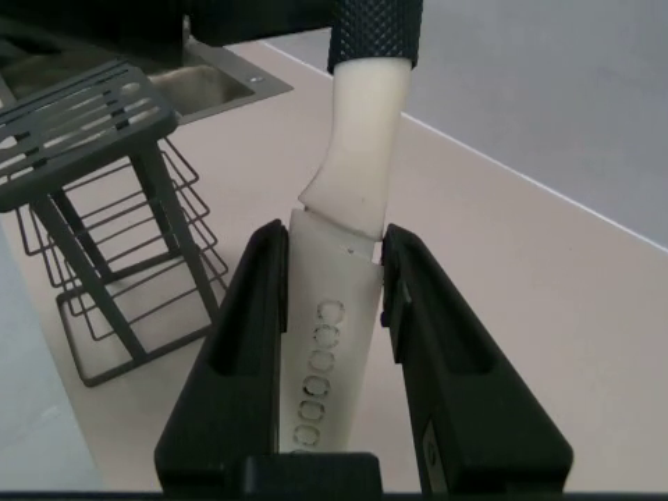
Which has more distance from the camera: the spot at x=338, y=46 or the spot at x=17, y=199?
the spot at x=17, y=199

Which has more distance from the camera: the spot at x=661, y=256 or the spot at x=433, y=405?
the spot at x=661, y=256

Which has more distance from the camera: the spot at x=425, y=274 or the spot at x=201, y=157?
the spot at x=201, y=157

